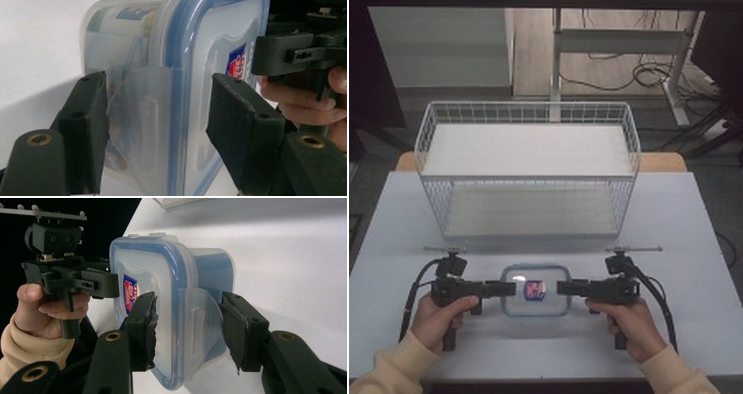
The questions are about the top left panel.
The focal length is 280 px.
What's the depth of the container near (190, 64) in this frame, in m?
0.095 m
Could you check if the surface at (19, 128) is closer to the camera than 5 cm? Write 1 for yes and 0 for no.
0
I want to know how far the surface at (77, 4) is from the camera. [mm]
190 mm
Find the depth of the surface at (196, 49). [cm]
9.9 cm
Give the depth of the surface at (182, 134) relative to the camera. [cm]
10.0 cm
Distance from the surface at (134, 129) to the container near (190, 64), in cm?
3.6 cm
